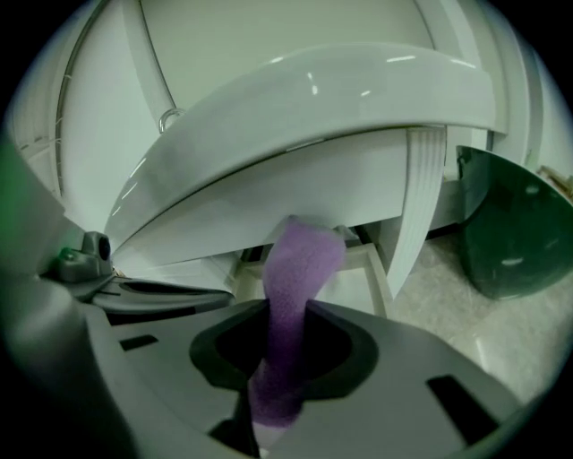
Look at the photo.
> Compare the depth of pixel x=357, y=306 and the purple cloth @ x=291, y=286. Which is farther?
pixel x=357, y=306
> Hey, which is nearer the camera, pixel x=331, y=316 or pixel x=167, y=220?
pixel x=331, y=316
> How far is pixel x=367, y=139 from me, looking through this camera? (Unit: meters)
0.082
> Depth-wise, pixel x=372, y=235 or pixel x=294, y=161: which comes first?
pixel x=294, y=161
